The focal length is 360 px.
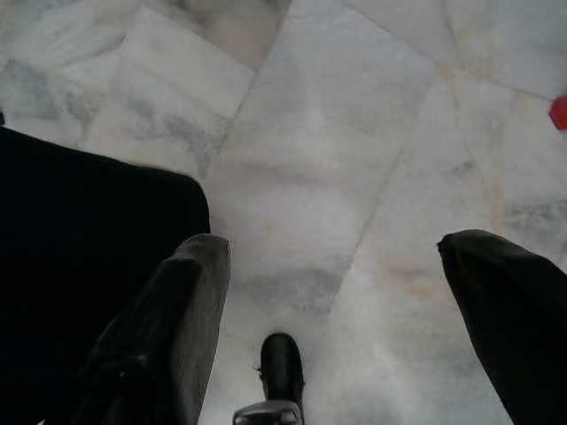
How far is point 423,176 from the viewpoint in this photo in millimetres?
664

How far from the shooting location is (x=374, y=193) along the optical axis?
26.34 inches

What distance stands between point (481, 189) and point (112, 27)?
0.84 meters

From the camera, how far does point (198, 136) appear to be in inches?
28.40

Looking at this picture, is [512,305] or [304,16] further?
[304,16]

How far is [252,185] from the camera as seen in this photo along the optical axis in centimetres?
69.6

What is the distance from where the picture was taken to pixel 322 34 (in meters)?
0.72

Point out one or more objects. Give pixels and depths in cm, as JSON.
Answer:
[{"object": "marble floor", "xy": [336, 160], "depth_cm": 68.4}]

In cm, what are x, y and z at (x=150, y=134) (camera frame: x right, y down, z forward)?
(-27.9, -15.2, 73.6)

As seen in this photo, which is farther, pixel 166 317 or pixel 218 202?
pixel 218 202

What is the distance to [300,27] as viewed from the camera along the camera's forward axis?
0.73m

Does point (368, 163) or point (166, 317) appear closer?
point (166, 317)

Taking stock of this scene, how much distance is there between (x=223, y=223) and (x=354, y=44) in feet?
1.45

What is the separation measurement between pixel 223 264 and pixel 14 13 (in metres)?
1.08

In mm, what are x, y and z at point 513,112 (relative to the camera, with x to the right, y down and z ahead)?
(429, -178, 662)

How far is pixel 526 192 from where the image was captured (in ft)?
2.10

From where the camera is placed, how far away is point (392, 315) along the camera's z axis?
2.083 feet
